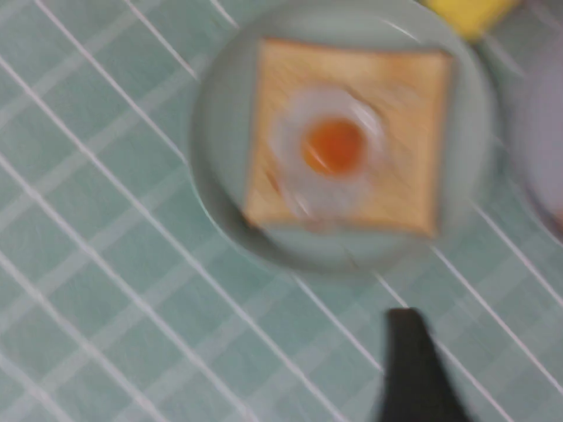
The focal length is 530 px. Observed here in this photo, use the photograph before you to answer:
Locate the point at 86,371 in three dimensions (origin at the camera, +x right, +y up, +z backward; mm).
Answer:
(-118, -98, -325)

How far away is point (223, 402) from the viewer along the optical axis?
33.2 centimetres

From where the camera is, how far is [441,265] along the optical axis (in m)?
0.348

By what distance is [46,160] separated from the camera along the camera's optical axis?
0.329 metres

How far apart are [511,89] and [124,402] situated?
1.041 feet

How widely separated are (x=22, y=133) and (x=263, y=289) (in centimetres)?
17.5

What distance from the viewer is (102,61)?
33.4cm

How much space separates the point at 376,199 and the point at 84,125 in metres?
0.185

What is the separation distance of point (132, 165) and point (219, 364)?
0.444 ft

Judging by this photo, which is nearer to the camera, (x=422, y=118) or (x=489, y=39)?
(x=422, y=118)

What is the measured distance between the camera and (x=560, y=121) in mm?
354

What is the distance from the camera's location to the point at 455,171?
340 mm

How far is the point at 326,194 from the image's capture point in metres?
0.321

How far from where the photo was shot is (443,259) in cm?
34.8

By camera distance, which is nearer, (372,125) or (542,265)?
(372,125)

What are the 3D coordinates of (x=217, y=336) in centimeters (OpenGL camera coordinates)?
(-4.0, -7.9, -33.3)

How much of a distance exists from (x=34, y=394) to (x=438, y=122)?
296 millimetres

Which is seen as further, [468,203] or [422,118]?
[468,203]

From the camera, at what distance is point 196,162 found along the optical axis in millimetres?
330

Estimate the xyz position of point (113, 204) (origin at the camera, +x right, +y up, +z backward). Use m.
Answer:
(-0.104, 0.004, -0.331)
